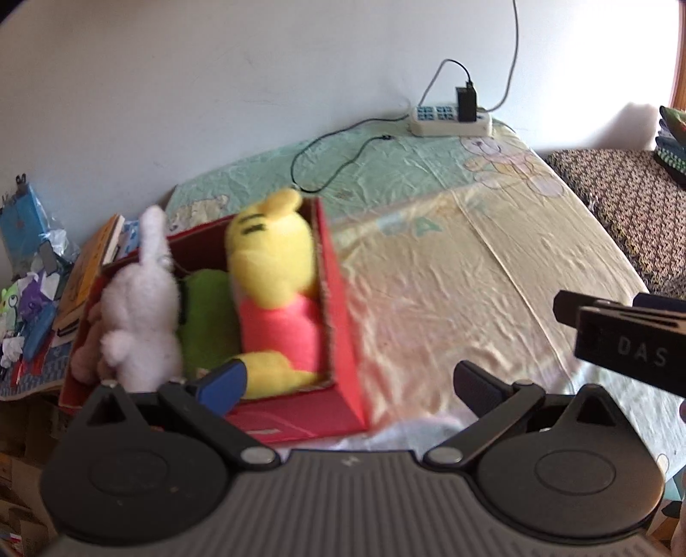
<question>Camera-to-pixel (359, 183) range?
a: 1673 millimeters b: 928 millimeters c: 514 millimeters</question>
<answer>c: 514 millimeters</answer>
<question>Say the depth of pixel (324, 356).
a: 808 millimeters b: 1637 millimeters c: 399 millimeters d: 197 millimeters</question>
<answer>d: 197 millimeters</answer>
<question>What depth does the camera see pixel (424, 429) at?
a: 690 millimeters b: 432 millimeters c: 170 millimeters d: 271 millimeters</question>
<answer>d: 271 millimeters</answer>
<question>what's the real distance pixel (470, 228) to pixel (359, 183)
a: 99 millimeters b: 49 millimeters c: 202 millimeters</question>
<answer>c: 202 millimeters</answer>
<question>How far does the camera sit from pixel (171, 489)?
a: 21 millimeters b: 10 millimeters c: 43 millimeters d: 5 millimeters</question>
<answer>c: 43 millimeters</answer>
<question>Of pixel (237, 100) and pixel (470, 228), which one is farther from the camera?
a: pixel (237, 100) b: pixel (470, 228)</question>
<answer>a: pixel (237, 100)</answer>
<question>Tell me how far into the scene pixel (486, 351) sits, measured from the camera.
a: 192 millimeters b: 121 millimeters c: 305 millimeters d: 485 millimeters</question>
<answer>c: 305 millimeters</answer>
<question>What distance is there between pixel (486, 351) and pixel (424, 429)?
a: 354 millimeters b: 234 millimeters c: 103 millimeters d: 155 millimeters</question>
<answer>c: 103 millimeters</answer>
